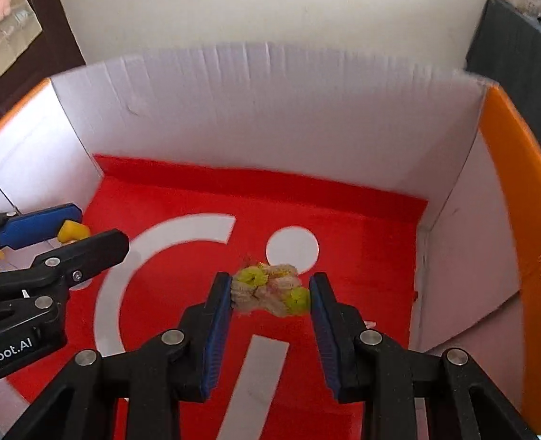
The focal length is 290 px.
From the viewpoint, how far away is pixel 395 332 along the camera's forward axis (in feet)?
0.47

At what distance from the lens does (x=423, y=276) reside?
0.485 ft

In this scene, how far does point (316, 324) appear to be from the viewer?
0.330ft

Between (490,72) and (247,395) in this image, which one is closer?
(247,395)

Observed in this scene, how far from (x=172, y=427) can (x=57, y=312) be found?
7.6cm

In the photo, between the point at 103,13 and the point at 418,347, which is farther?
the point at 103,13

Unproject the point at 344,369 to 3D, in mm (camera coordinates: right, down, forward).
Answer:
(20, 40, 69)

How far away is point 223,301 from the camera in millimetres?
99

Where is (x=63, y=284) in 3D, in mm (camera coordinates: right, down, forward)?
(-90, 29, 103)

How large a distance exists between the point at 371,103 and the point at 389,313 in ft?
0.37

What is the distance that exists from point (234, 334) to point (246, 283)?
6.0 cm

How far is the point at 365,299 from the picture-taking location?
0.16 metres

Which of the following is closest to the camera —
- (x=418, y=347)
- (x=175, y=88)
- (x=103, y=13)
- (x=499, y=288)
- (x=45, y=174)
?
(x=499, y=288)

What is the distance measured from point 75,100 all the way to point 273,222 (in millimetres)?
177

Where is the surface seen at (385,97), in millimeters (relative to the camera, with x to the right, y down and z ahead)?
(53, -56, 119)

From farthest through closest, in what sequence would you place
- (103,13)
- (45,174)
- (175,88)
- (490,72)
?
(103,13) → (490,72) → (45,174) → (175,88)

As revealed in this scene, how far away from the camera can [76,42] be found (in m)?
1.16

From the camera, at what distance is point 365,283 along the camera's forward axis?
0.533 ft

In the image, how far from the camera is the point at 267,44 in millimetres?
122

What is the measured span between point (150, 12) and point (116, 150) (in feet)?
4.16

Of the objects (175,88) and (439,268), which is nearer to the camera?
(439,268)

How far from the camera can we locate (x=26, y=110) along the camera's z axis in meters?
0.15

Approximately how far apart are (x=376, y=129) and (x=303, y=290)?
8.5 centimetres
